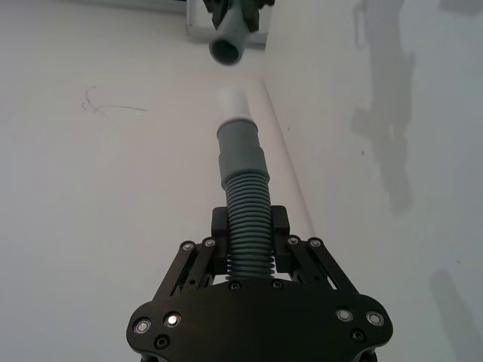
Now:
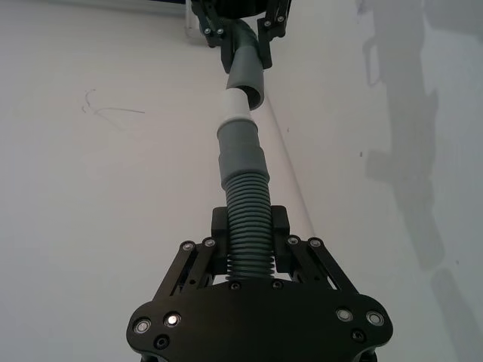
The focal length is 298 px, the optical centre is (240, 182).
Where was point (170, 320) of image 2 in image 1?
on the gripper
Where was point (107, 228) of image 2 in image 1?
[107, 226]
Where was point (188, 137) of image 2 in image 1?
[188, 136]
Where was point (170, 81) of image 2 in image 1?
[170, 79]
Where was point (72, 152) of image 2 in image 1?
[72, 150]
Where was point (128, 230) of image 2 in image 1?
[128, 229]
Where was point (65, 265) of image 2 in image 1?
[64, 264]
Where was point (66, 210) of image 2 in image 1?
[66, 208]
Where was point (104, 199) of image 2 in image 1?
[104, 197]
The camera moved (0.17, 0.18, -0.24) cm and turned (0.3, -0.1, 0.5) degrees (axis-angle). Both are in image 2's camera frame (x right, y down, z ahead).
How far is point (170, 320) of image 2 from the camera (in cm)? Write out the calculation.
Same point in image 1: it moves with the camera, so can't triangulate
Estimated depth: about 9.8 cm
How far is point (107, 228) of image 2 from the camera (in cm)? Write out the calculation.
Same point in image 1: (107, 226)
Lens distortion: small
Corrected for the turn = (107, 226) rotated by (-0.3, 0.1, -0.5) degrees = (108, 229)
Disparity in x = 108 - 107 = 1 px, too small to triangulate
Estimated depth: about 46.1 cm
